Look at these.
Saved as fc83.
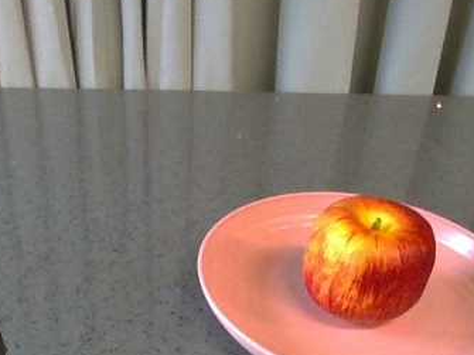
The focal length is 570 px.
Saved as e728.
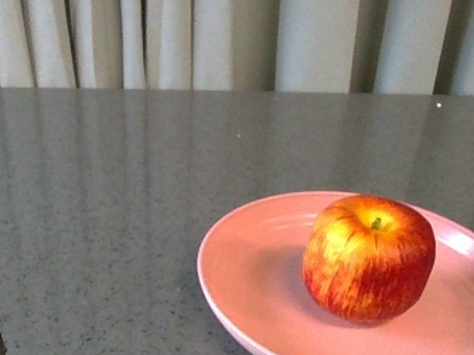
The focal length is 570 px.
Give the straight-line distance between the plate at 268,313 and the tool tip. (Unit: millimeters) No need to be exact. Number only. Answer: 243
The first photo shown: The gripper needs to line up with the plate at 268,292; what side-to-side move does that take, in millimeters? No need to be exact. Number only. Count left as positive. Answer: -46
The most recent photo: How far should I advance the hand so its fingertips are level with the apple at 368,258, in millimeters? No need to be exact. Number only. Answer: 164
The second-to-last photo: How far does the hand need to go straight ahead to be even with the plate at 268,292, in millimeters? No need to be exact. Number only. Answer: 207
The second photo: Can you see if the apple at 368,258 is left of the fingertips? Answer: no
